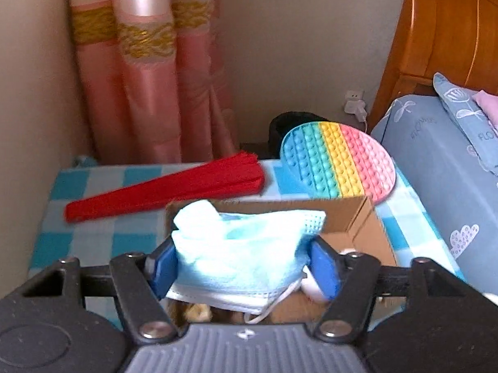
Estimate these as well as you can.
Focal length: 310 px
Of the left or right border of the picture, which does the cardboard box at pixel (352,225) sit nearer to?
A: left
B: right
B: right

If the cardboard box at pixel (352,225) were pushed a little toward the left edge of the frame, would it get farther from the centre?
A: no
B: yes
A: no

